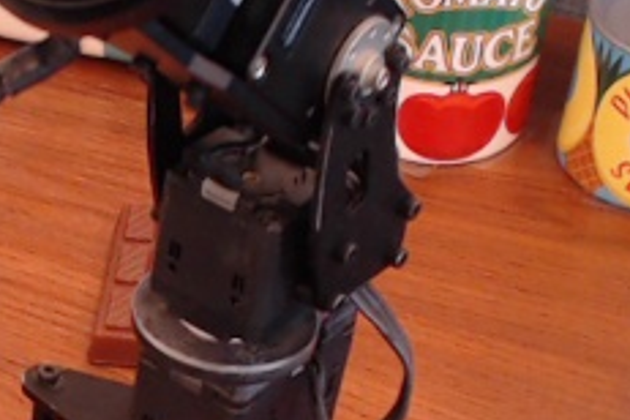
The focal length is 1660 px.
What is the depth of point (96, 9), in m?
0.239
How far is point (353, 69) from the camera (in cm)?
29.8
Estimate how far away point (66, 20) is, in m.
0.242
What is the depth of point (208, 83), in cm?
27.1
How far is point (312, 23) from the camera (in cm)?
28.0
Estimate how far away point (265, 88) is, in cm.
27.9
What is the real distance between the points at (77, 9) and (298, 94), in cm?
5.7
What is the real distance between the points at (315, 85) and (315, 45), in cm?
0.9
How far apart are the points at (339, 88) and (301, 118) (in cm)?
1.0
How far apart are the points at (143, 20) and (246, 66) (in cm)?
4.1
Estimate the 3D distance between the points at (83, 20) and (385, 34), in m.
0.084
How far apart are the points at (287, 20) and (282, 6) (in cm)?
0.2
